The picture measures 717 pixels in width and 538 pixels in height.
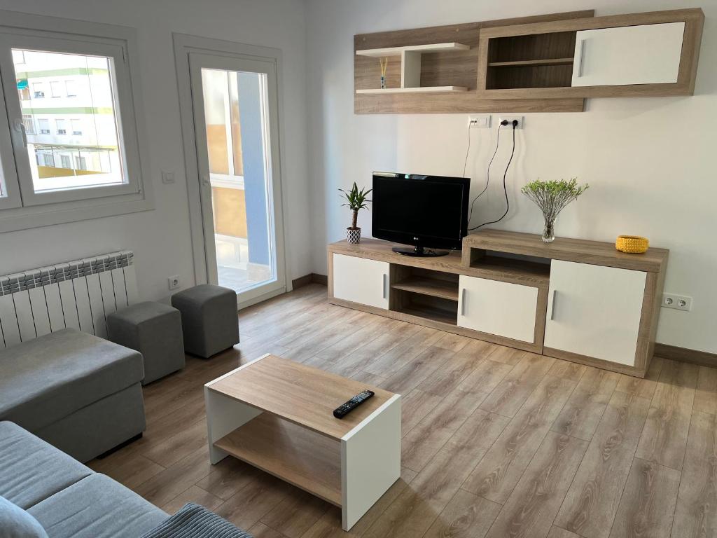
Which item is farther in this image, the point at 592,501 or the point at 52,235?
the point at 52,235

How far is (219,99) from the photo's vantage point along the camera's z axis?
421 centimetres

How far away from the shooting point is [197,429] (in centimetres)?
288

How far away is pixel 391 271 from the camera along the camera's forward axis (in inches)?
170

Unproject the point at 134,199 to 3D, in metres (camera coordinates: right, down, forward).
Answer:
(-1.51, -0.47, 3.70)

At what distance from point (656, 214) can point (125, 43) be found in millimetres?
3585

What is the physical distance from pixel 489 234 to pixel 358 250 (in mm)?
1060

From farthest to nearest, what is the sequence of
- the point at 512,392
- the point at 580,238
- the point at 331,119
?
the point at 331,119, the point at 580,238, the point at 512,392

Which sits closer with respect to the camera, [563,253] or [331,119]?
[563,253]

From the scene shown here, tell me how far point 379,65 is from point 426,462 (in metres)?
3.19

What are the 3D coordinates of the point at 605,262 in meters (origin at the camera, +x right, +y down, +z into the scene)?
(1.51, -0.04, 3.35)

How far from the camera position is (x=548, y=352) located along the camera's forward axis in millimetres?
3693

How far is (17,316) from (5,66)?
53.6 inches

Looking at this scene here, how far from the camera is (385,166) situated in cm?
467

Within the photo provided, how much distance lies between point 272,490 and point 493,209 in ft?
8.71

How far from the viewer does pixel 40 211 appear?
321cm

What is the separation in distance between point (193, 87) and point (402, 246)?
2.00m

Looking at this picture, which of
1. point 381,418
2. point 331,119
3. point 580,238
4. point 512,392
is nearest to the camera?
point 381,418

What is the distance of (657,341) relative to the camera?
367cm

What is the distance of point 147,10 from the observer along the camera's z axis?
360 centimetres

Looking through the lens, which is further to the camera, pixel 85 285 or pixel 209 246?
pixel 209 246

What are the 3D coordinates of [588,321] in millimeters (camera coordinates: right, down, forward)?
(1468, 337, 3488)

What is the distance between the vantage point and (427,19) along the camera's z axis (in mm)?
4180
